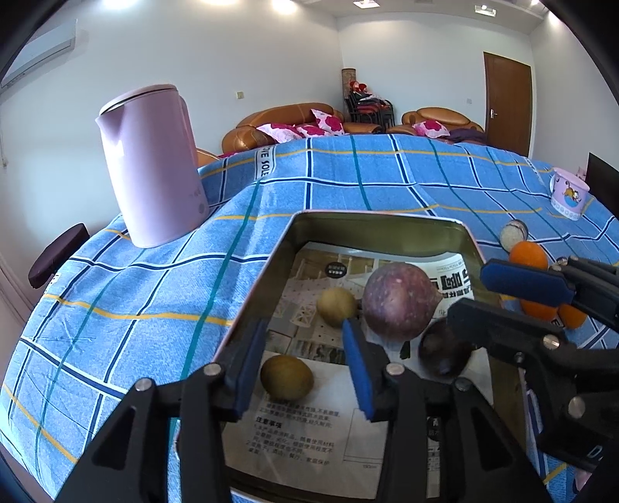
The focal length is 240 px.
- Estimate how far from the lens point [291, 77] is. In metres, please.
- 2.506 m
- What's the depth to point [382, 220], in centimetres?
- 18.8 cm
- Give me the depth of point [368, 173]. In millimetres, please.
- 348 mm
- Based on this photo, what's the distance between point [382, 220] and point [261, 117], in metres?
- 2.570 m
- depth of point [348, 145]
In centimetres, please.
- 37.2 cm
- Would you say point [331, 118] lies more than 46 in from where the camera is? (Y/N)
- Y
